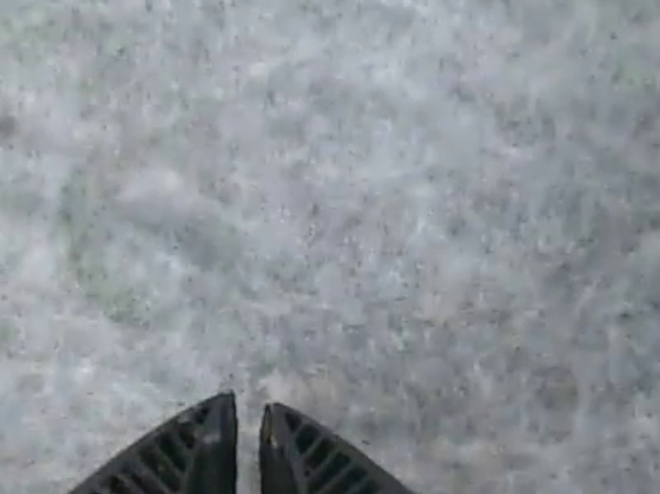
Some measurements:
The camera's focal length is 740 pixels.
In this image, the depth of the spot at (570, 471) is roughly 14.0cm.
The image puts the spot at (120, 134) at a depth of 14.3cm.
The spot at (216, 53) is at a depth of 14.8cm.
